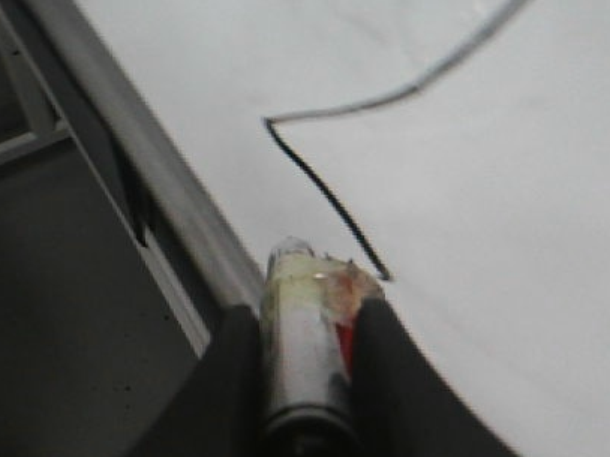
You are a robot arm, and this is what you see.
Operator: distance camera the spot at pixel (361, 191)
A) 15.1 inches
B) 6.2 inches
C) 9.7 inches
D) 23.7 inches
Robot: C)
Operator: Can you tell me whether the spot at pixel (574, 298) or the spot at pixel (203, 176) is closer to the camera?
A) the spot at pixel (574, 298)
B) the spot at pixel (203, 176)
Robot: A)
Operator: Depth estimate for the spot at pixel (2, 448), please.
A) 79.8 inches
B) 41.9 inches
Robot: B)
Operator: Is the spot at pixel (95, 218) located more distant from the camera compared to the spot at pixel (454, 53)?
A) No
B) Yes
Robot: B)
Operator: Please give distance of the spot at pixel (385, 376) from the spot at pixel (95, 218).
A) 22.8 inches
B) 47.4 inches
Robot: B)
Operator: what depth is the spot at pixel (385, 376) at
A) 23.8 inches
B) 12.6 inches
C) 6.7 inches
D) 3.6 inches
Robot: D)
